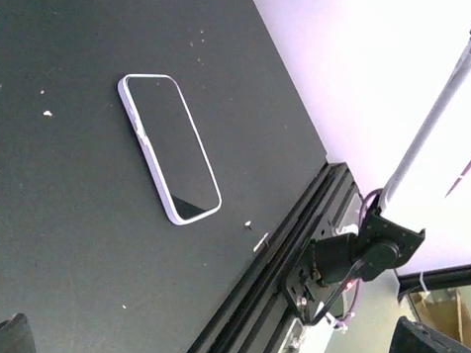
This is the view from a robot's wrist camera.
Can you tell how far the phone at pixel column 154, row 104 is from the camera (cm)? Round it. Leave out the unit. 38
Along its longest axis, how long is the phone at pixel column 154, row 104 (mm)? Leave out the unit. 152
